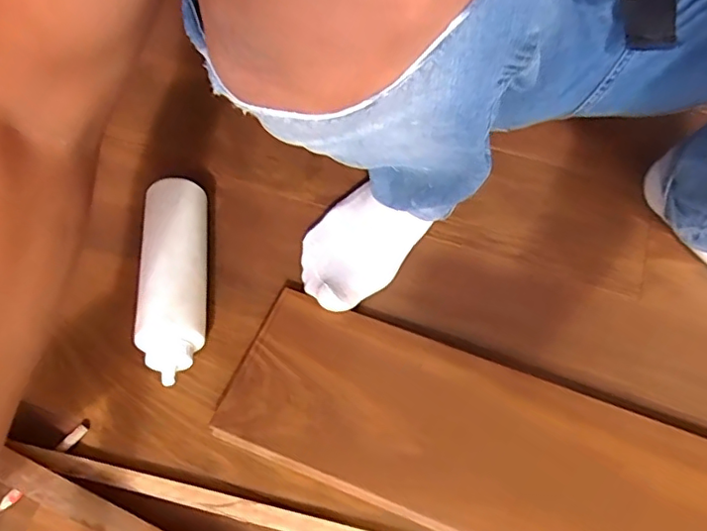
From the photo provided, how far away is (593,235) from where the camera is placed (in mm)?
632

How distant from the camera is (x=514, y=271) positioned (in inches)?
23.85

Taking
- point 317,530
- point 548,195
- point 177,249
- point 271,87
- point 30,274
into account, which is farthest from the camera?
point 548,195

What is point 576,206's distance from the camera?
0.655 metres

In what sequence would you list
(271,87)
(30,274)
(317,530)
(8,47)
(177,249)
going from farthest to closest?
(177,249), (317,530), (30,274), (8,47), (271,87)

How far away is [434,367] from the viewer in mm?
538

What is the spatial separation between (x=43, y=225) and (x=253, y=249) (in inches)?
12.35

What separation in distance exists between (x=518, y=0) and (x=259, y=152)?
48.7 centimetres

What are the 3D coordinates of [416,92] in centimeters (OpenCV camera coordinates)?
(2.8, -7.6, 25.8)

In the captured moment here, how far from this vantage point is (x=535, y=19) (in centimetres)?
25.3

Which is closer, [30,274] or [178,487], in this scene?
[30,274]

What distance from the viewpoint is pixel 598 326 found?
1.894 feet

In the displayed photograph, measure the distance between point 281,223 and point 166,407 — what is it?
0.748 feet

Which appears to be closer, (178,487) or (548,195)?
(178,487)

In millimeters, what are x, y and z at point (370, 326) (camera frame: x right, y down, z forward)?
(17, 59, 565)

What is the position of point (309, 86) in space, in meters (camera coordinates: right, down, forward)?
(-0.018, -0.071, 0.233)

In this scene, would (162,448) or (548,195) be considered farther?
(548,195)

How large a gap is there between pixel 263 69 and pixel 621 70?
0.362 metres

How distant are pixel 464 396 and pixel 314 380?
13.7 cm

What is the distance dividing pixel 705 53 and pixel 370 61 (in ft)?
1.128

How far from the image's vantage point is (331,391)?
0.521 m

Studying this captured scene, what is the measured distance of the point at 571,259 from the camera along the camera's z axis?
61.6 centimetres

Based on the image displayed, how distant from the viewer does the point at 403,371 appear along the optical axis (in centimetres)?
53.4
